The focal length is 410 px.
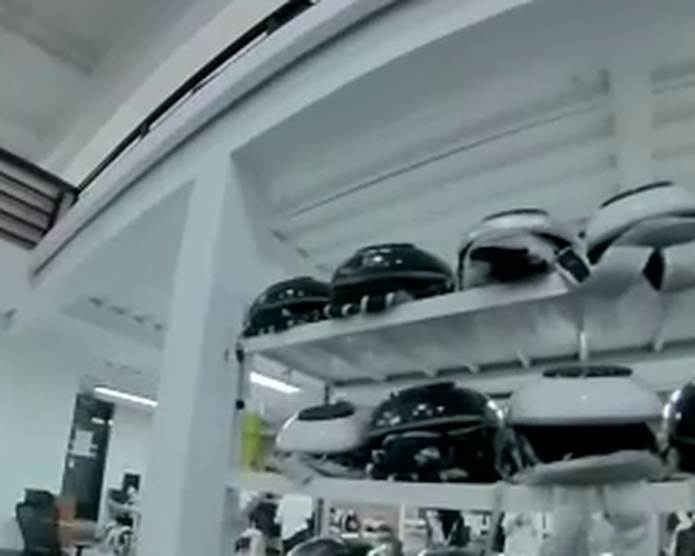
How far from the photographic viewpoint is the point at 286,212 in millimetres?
2343

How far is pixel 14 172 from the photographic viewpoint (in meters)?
2.94

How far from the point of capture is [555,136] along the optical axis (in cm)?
182.1

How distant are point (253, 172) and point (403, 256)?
2.864 ft

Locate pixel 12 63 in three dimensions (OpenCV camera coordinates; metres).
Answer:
(-4.051, -3.045, 4.075)

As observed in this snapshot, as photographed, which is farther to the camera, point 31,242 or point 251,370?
point 31,242

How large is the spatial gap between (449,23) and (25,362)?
457.8 centimetres

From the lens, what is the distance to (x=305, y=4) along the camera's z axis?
227.0 cm

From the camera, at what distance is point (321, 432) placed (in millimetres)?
1021

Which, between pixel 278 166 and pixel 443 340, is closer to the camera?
pixel 443 340

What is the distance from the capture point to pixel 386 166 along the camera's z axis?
80.30 inches

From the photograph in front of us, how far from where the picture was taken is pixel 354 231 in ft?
8.14

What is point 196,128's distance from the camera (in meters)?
1.79

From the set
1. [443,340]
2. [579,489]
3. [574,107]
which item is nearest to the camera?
[579,489]

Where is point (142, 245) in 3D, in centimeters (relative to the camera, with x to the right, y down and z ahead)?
(-112.4, -21.8, 212.2)

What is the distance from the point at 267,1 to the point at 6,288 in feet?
10.79

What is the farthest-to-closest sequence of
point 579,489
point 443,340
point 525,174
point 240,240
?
point 525,174, point 240,240, point 443,340, point 579,489

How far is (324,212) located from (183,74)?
257.5cm

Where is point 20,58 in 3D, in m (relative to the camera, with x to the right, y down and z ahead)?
(-3.882, -3.055, 4.046)

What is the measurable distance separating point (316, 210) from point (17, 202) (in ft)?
8.96

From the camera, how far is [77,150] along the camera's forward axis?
167.73 inches

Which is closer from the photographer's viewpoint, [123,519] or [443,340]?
[443,340]

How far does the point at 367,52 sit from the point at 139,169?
4.297ft
